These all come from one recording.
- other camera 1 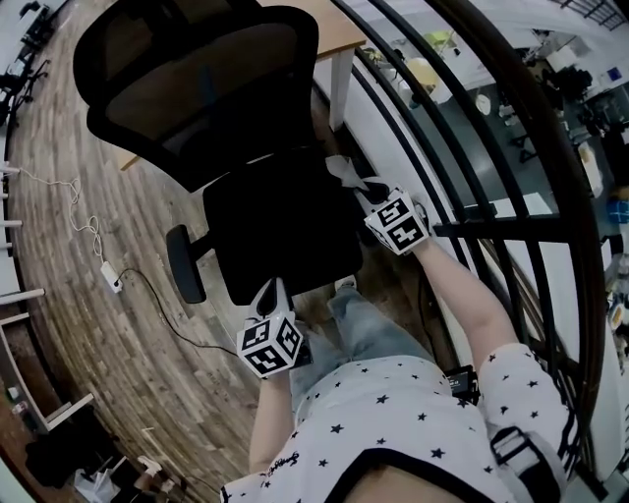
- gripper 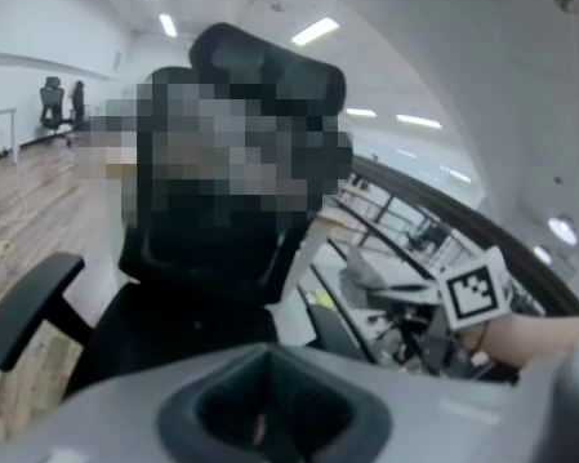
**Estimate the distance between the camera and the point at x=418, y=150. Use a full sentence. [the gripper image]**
The distance from the camera to the point at x=418, y=150 is 177.3 in.

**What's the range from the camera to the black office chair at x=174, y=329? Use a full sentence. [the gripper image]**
The camera is separated from the black office chair at x=174, y=329 by 15.4 in.

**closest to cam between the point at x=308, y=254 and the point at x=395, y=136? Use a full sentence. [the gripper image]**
Out of the point at x=308, y=254 and the point at x=395, y=136, closest to the camera is the point at x=308, y=254.

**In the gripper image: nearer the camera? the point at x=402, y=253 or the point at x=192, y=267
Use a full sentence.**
Between the point at x=402, y=253 and the point at x=192, y=267, the lens is nearest to the point at x=192, y=267.

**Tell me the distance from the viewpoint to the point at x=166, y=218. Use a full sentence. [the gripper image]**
The depth at the point at x=166, y=218 is 15.5 in.

